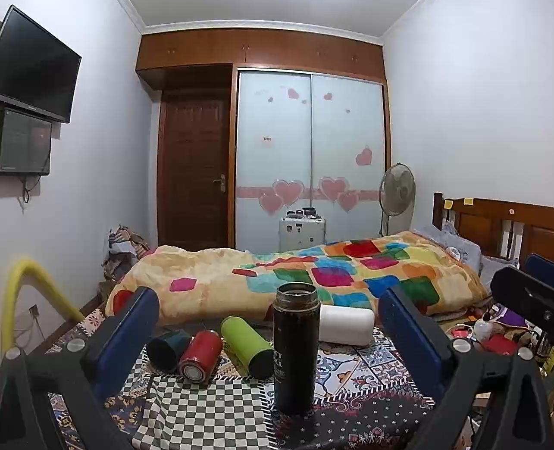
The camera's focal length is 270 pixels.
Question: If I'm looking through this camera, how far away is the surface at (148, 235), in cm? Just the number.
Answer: 285

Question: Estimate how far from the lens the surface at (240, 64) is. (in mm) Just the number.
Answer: 2160

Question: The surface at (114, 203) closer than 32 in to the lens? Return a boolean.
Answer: False

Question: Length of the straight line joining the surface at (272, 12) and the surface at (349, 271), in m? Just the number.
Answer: 2.35

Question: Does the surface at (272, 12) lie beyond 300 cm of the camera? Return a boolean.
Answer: False

